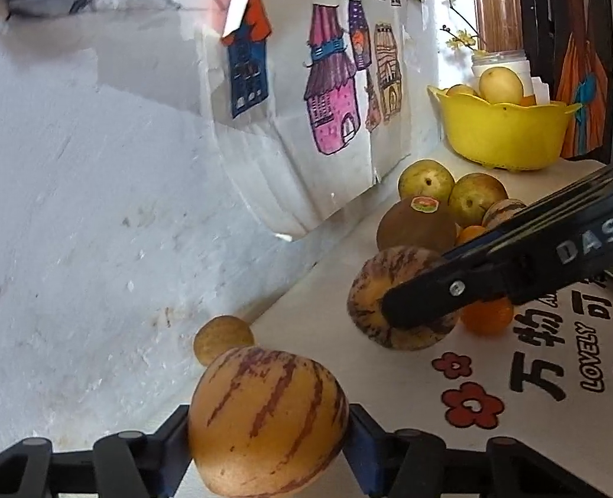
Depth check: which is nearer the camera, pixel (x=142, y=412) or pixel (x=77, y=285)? pixel (x=77, y=285)
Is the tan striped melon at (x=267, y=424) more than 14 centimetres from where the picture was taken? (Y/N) N
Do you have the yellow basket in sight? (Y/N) Y
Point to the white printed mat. (x=560, y=402)
